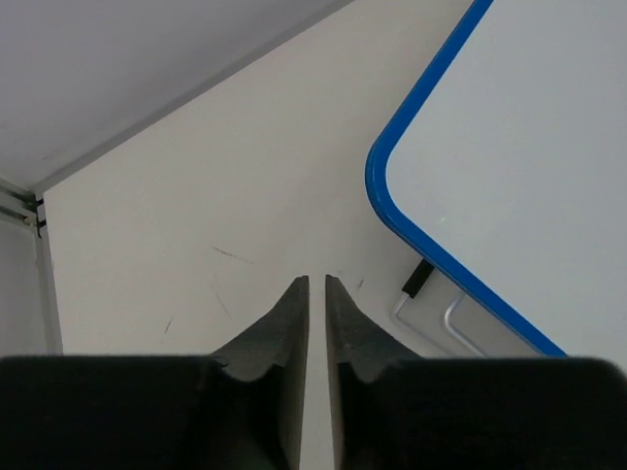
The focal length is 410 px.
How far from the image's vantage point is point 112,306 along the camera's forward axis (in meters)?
0.362

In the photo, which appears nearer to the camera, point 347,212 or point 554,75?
point 554,75

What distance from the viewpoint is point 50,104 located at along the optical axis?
1.349 feet

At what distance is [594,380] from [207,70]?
0.480 metres

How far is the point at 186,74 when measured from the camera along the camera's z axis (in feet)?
1.452

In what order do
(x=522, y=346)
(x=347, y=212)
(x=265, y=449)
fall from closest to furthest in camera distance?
1. (x=265, y=449)
2. (x=522, y=346)
3. (x=347, y=212)

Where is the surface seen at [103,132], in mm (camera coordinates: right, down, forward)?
(-238, -116, 461)

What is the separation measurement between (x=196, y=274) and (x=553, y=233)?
0.883 ft

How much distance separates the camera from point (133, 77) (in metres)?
0.423

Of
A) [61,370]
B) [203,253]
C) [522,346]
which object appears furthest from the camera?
[203,253]

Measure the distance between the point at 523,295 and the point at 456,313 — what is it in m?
0.115

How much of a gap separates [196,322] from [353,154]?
18.6cm

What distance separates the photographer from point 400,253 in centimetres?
28.9

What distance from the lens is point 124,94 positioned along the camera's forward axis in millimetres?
434

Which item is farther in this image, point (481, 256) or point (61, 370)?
point (481, 256)

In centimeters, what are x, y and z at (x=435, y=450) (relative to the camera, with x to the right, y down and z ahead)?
(0.9, 1.6, 2.9)

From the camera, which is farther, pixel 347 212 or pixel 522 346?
pixel 347 212

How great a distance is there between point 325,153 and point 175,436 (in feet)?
1.050

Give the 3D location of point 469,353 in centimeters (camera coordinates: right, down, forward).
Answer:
(9.9, 7.5, 25.3)

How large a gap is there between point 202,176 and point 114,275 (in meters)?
0.122

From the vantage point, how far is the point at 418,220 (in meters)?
0.141

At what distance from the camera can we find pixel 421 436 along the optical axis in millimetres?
31

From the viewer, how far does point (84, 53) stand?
0.383 metres
